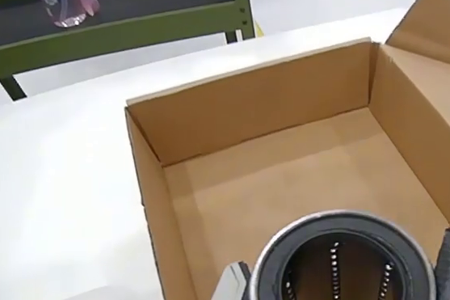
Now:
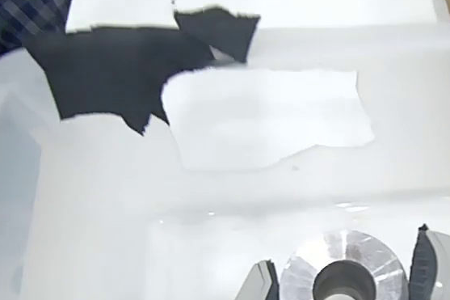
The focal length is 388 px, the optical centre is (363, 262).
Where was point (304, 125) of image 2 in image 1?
out of view
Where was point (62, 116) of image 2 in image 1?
out of view
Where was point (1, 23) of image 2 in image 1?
out of view
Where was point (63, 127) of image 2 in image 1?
out of view
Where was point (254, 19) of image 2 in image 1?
out of view
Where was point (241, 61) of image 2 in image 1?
out of view
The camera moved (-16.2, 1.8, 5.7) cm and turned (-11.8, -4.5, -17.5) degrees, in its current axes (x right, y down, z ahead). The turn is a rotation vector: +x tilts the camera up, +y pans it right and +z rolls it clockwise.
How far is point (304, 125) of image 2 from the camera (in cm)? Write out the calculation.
In image 1: out of view, so can't triangulate
Depth ~ 14.6 cm
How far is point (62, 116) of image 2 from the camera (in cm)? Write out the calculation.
In image 1: out of view, so can't triangulate
Depth ~ 12.3 cm
